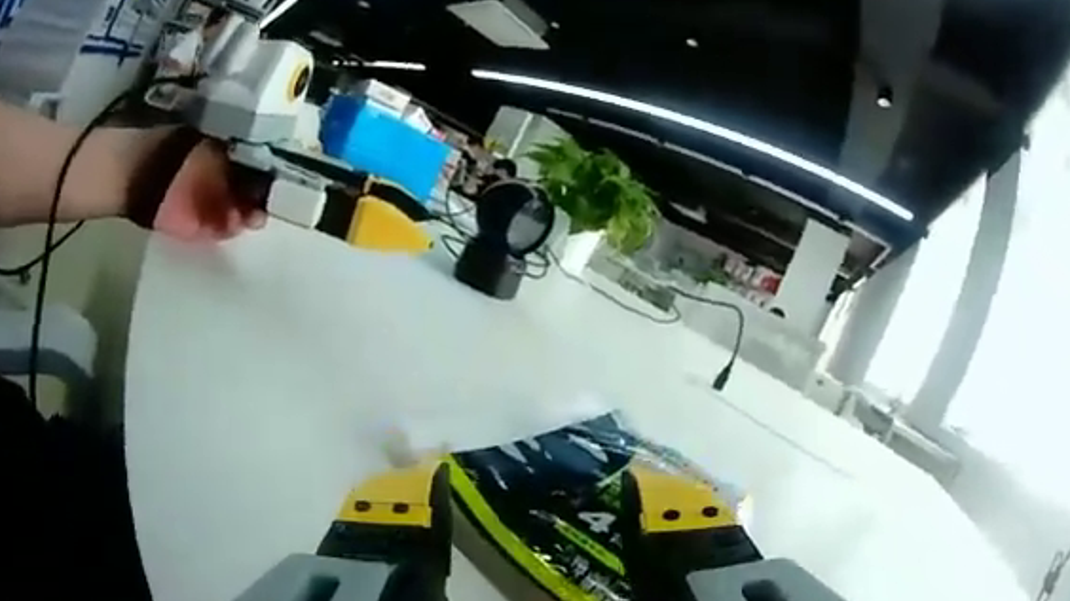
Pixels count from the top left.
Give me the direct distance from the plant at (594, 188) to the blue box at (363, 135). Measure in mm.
521 mm
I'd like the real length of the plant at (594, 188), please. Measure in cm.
32.4 cm
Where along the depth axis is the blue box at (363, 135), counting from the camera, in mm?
588 mm
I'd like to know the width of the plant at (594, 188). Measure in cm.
17.9 cm
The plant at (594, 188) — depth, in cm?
90.6 cm
